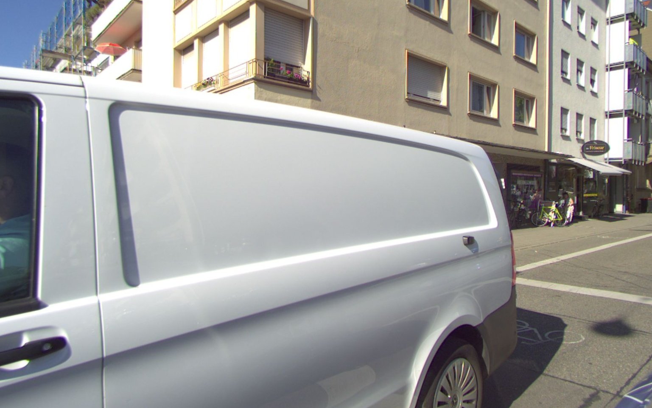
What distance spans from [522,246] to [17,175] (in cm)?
1252

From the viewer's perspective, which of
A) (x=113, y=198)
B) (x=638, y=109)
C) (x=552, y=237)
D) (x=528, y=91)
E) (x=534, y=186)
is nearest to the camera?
(x=113, y=198)

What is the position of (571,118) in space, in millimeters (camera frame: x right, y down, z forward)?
(12548, -4252, 22298)

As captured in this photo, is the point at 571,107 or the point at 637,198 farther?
the point at 637,198

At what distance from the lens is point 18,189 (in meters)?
1.32

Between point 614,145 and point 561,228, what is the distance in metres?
12.5

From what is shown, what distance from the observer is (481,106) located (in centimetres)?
1659

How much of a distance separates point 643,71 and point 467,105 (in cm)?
2029

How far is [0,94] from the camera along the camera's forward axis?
43.0 inches

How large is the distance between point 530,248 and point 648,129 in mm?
29232

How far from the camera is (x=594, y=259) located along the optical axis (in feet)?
32.7

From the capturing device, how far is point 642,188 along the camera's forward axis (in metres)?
31.7

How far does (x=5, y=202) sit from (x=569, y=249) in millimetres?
12749

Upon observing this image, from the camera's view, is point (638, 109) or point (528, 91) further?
point (638, 109)

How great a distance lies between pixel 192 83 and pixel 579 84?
26.1 m

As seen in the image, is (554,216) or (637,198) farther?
(637,198)

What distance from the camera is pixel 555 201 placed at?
19.0m

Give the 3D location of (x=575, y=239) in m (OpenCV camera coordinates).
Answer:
(7.99, 1.06, 14.12)

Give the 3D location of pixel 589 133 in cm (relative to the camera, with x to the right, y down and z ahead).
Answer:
(1446, -379, 2407)

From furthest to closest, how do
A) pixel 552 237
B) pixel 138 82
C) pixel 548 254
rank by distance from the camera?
pixel 552 237
pixel 548 254
pixel 138 82

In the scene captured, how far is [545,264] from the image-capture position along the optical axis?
29.4 feet

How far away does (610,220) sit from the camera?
72.7ft

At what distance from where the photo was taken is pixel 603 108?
25.7 metres
